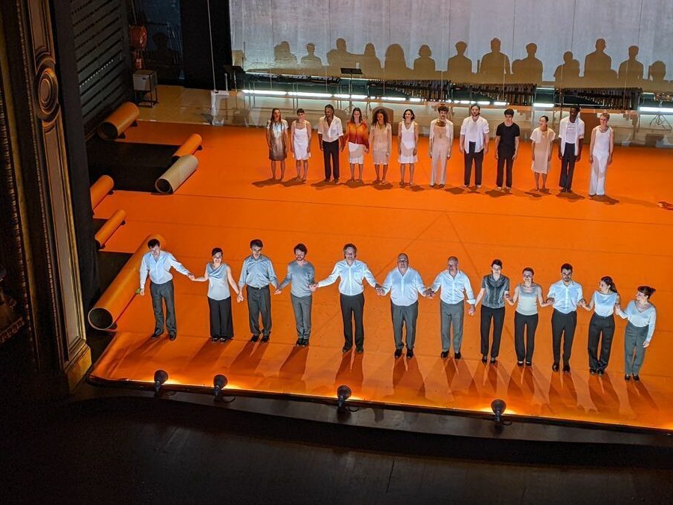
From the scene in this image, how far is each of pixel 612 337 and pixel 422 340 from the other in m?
2.10

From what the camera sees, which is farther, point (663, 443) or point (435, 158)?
point (435, 158)

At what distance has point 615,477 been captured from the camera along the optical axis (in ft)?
28.7

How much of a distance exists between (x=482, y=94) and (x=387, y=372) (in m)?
8.36

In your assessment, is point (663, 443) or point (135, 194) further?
point (135, 194)

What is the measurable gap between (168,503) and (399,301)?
3227 mm

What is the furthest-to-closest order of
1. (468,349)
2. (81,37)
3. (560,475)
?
1. (81,37)
2. (468,349)
3. (560,475)

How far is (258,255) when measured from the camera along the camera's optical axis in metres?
10.3

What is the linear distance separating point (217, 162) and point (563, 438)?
811 centimetres

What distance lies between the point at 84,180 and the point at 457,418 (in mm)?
4874

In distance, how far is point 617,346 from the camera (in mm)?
10590

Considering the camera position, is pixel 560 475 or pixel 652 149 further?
pixel 652 149

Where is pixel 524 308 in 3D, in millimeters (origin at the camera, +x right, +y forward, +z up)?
(1984, 9897, -592)

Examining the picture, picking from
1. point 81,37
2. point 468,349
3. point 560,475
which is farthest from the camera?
point 81,37

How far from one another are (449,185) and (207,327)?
16.5 ft

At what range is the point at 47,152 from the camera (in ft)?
30.8

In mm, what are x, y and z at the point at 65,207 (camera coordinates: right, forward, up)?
(-2848, 9900, 471)

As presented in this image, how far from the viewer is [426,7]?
17424mm

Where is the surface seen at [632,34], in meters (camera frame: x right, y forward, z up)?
(5.31, 16.78, 3.90)

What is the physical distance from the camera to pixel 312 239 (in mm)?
12785

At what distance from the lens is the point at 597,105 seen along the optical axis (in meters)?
16.6

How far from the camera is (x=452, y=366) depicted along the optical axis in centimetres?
1029

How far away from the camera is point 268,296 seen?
1052 centimetres
